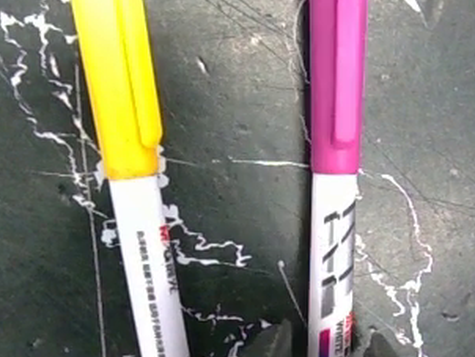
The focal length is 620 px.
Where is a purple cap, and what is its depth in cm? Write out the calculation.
Location: (337, 2)
Edge pixels: (310, 76), (362, 76)
Size in pixels = 362 - 310 = 52 px
Physical size: about 1.1 cm
Depth = focal length * physical size / size in pixels = 620 * 1.1 / 52 = 13.1 cm
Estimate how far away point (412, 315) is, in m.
0.16
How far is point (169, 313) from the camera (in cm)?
13.5
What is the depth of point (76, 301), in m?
0.14
